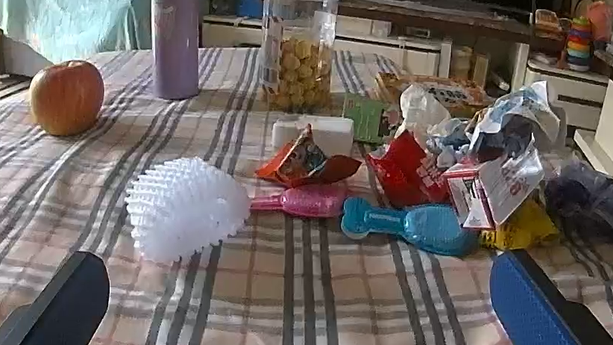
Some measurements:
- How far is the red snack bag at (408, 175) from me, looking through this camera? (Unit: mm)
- 355 millimeters
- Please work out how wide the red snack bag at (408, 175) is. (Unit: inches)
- 1.9 inches
